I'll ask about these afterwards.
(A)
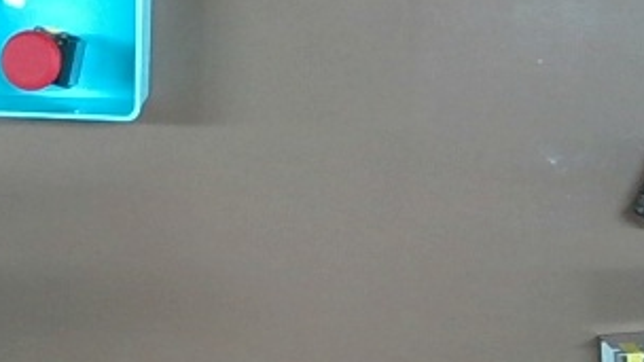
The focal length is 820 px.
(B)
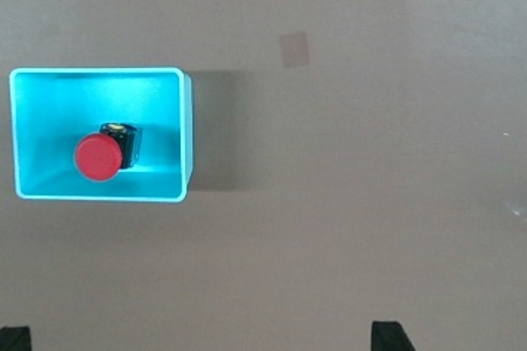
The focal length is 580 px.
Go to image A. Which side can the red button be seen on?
Left.
